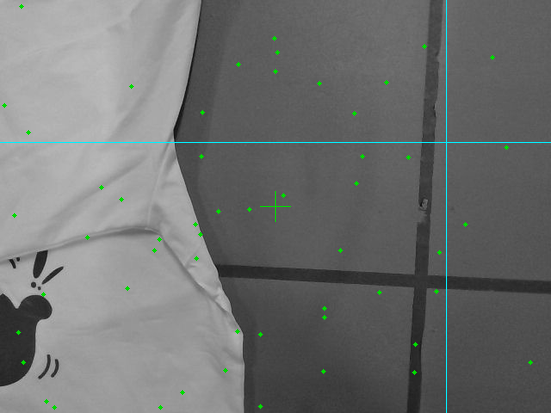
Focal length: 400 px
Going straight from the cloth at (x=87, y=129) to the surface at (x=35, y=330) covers 166mm.
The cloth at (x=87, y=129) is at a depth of 319mm.
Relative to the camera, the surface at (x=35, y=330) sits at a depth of 317mm.
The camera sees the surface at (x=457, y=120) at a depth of 307mm.
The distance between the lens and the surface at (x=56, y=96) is 320mm.
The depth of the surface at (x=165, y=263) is 312mm.
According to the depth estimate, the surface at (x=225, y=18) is 316mm from the camera.
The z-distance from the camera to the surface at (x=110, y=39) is 319mm.
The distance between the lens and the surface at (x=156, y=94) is 317mm.
